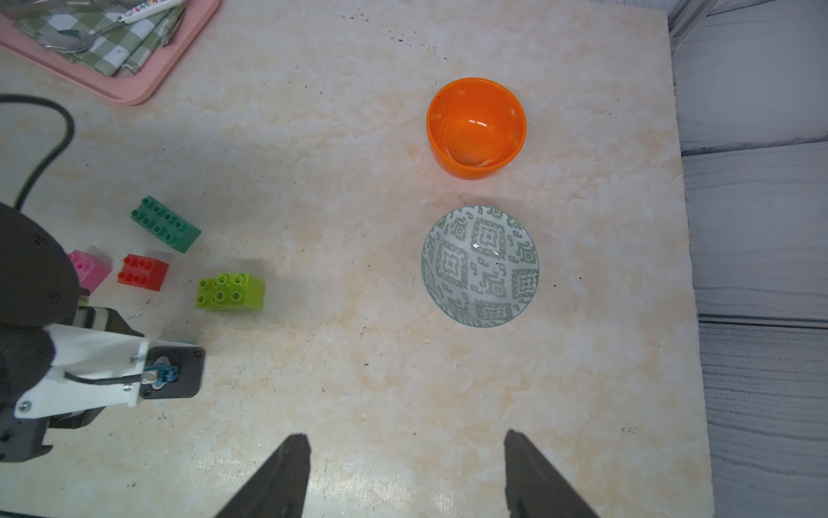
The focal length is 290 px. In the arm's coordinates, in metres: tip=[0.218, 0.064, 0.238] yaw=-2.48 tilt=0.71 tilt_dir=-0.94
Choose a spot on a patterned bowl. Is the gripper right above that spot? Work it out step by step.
Patterned bowl: pixel (481, 266)
Going straight down, the gripper lands at: (403, 380)
Offset right in the picture ~ 0.084 m
Offset up in the picture ~ 0.112 m
Picture right, in the arm's axes = (cos(yaw), sin(yaw)) = (cos(-2.48), sin(-2.48)) = (-0.789, -0.614)
Picture up, in the arm's axes = (-sin(yaw), cos(yaw)) = (0.614, -0.789)
Move = offset right * picture right + offset up * picture up = 0.084 * (-0.789, -0.614) + 0.112 * (0.614, -0.789) = (0.002, -0.140) m
New position = tip + move = (0.218, 0.064) + (0.002, -0.140) = (0.220, -0.076) m
Distance to move = sqrt(0.002**2 + (-0.140)**2) = 0.140 m
Lined up (within 0.02 m)? 0.140 >= 0.02, so no
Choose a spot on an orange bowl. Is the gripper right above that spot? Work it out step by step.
Orange bowl: pixel (475, 117)
Going straight down, the gripper lands at: (403, 380)
Offset right in the picture ~ 0.081 m
Offset up in the picture ~ 0.280 m
Picture right, in the arm's axes = (cos(yaw), sin(yaw)) = (cos(-2.48), sin(-2.48)) = (-0.789, -0.614)
Picture up, in the arm's axes = (-sin(yaw), cos(yaw)) = (0.614, -0.789)
Move = offset right * picture right + offset up * picture up = 0.081 * (-0.789, -0.614) + 0.280 * (0.614, -0.789) = (0.108, -0.271) m
New position = tip + move = (0.218, 0.064) + (0.108, -0.271) = (0.326, -0.207) m
Distance to move = sqrt(0.108**2 + (-0.271)**2) = 0.292 m
Lined up (within 0.02 m)? 0.292 >= 0.02, so no
